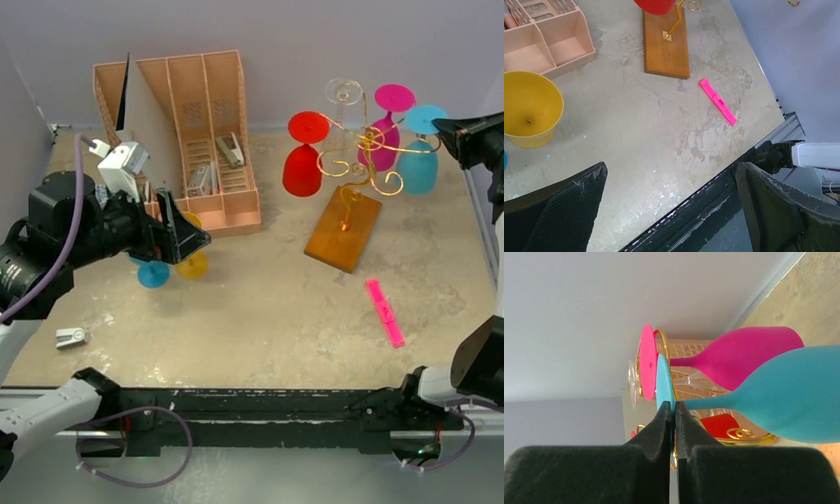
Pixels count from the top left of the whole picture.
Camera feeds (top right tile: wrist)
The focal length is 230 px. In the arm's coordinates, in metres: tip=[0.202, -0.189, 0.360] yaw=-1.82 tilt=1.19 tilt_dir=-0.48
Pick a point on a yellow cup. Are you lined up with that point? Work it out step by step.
Yellow cup: at (520, 108)
Going straight down, the gripper lands at: (592, 185)
Gap right in the image ≈ -0.127 m
Gap up in the image ≈ 0.104 m
Image right, in the arm's axes = (cos(yaw), sin(yaw)) = (cos(-1.82), sin(-1.82)) = (-0.247, -0.969)
Image up, in the arm's axes = (-sin(yaw), cos(yaw)) = (0.969, -0.247)
Move = gap right · image right + gap up · image up = -0.127 · (-0.247, -0.969) + 0.104 · (0.969, -0.247) = (0.132, 0.097) m
New position = tip + move = (0.202, -0.189) + (0.132, 0.097) = (0.334, -0.092) m
Distance to move = √(0.132² + 0.097²) = 0.164 m
Lined up (within 0.02 m)? 0.164 ≥ 0.02, so no
